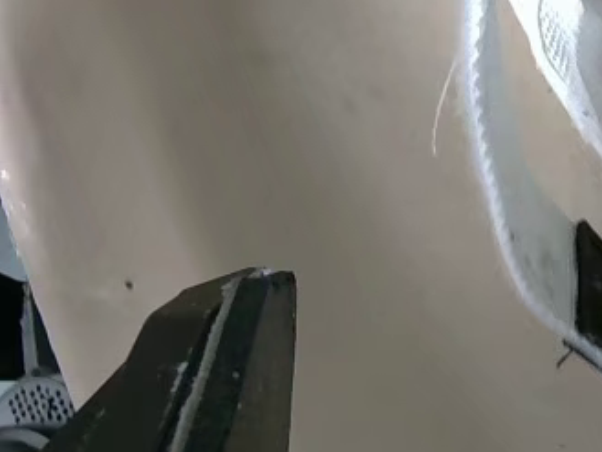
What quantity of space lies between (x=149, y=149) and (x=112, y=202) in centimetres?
1.6

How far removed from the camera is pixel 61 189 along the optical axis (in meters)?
0.19

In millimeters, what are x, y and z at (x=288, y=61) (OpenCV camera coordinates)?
(-2, -36, 157)

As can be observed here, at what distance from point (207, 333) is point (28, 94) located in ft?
0.48

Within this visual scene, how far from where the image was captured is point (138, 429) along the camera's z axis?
0.07 metres

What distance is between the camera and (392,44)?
0.470ft

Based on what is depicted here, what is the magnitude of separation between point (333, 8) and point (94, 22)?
71mm

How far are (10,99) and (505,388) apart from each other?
0.16 m

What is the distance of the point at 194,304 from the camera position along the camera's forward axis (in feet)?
0.27

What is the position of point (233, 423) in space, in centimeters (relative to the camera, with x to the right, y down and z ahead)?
(-0.6, 1.8, 6.6)

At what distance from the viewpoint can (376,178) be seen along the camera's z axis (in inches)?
5.43

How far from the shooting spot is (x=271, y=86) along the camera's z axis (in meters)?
0.16

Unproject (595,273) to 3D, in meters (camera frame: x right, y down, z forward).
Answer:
(0.043, 0.007, 0.099)

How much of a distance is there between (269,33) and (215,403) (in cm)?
11.0

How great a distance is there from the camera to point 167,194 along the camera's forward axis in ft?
0.55

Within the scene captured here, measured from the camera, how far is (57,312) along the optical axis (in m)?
0.18

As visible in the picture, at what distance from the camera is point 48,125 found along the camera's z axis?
19.5cm
